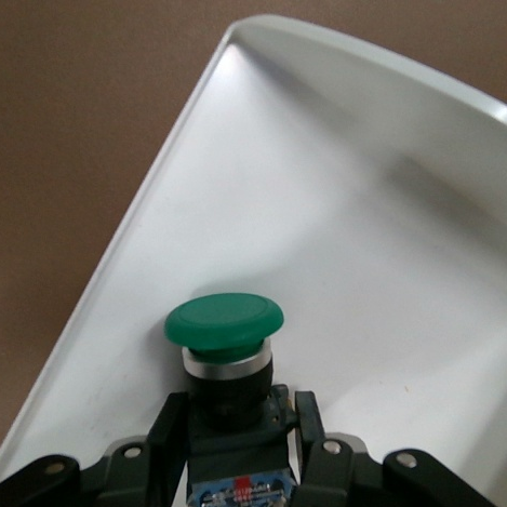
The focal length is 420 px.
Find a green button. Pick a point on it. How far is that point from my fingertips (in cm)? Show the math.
Where the fingertips would meet: pixel (240, 413), depth ≈ 16.4 cm
Green button: pixel (224, 327), depth ≈ 13.0 cm
Forward = object depth − fingertip depth = 13.0 − 16.4 = -3.4 cm
Right of the fingertips ≈ -0.3 cm
Down from the fingertips ≈ -3.9 cm
Straight-line distance = √(forward² + right² + down²) = √((-3.4)² + (-0.3)² + (-3.9)²) = 5.2 cm
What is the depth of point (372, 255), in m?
0.164
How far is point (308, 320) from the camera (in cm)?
16.2
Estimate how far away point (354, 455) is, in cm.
11.8
